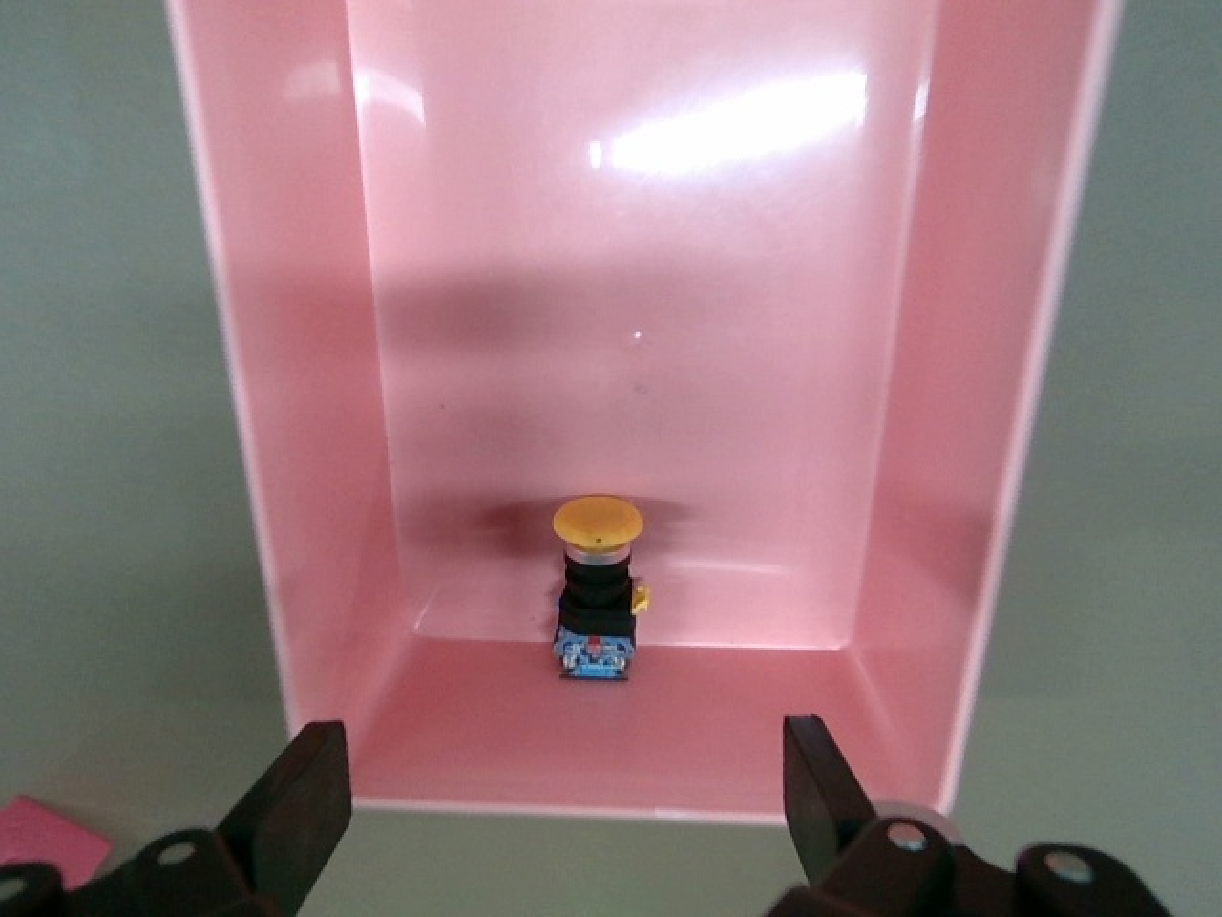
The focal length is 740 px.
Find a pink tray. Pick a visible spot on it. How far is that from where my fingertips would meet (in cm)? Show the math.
Where the fingertips would meet: at (566, 730), depth ~ 16.4 cm
Pink tray: at (711, 262), depth ~ 30.7 cm
Ahead = object depth - fingertip depth = 30.7 - 16.4 = 14.3 cm
Right of the fingertips ~ 5.1 cm
Down from the fingertips ~ -14.2 cm
Total distance = sqrt(ahead**2 + right**2 + down**2) = sqrt(14.3**2 + 5.1**2 + (-14.2)**2) = 20.8 cm
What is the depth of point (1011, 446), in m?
0.227
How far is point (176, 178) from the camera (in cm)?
30.6
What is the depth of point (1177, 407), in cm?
31.8
